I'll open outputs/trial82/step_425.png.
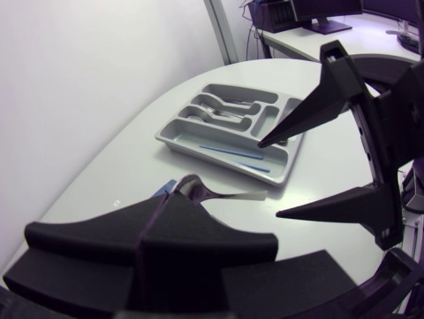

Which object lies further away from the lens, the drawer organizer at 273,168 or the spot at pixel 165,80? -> spot at pixel 165,80
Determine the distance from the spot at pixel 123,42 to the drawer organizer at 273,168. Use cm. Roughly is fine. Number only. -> 70
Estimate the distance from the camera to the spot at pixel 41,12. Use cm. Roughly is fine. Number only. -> 32
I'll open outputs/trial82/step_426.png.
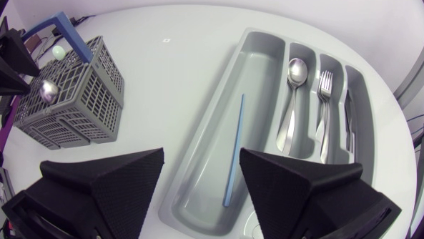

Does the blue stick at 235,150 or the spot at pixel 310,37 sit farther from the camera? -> spot at pixel 310,37
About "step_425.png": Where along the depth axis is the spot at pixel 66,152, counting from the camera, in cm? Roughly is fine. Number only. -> 56
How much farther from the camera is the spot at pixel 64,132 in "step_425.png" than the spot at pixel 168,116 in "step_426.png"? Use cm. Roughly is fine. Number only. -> 28
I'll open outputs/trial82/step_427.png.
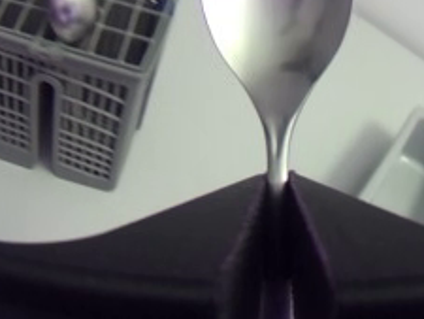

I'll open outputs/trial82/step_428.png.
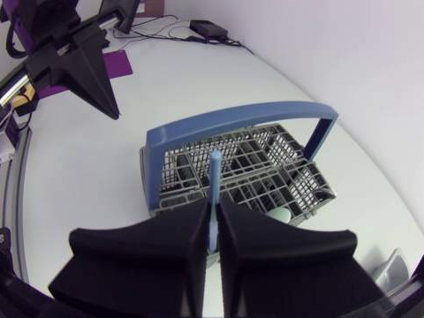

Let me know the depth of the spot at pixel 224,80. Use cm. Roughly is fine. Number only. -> 61
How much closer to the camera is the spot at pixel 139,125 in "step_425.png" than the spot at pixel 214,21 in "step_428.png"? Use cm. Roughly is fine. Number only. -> 31
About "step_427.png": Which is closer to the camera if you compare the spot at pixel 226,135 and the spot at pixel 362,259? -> spot at pixel 362,259
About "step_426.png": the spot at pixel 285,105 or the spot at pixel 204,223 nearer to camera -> spot at pixel 204,223
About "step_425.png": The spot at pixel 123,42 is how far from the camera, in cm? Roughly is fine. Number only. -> 63
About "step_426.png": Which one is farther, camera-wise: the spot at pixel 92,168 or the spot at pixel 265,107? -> spot at pixel 265,107
